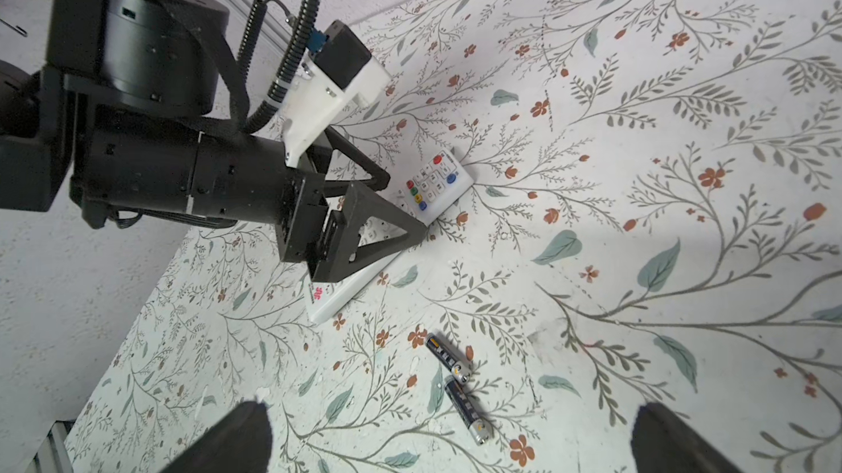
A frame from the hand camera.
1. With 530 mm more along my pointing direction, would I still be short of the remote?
No.
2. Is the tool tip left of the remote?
No.
